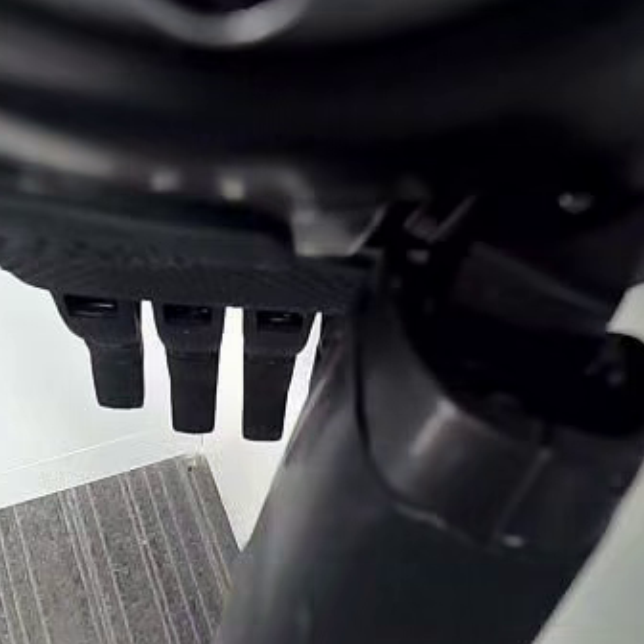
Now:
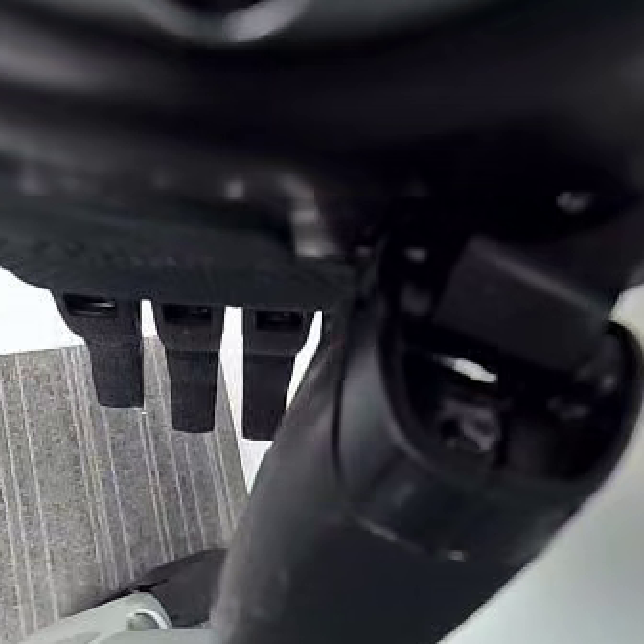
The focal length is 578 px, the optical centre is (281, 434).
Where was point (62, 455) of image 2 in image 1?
[68, 599]
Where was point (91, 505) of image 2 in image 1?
out of view
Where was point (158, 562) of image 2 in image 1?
out of view
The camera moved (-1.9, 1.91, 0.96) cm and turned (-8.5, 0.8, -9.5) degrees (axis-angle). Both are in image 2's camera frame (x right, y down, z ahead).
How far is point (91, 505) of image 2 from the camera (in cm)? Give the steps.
Match in image 1: out of view, so can't triangulate
Depth by eye: about 61.8 cm
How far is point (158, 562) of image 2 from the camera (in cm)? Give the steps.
Match in image 1: out of view, so can't triangulate
Depth by eye: about 62.0 cm
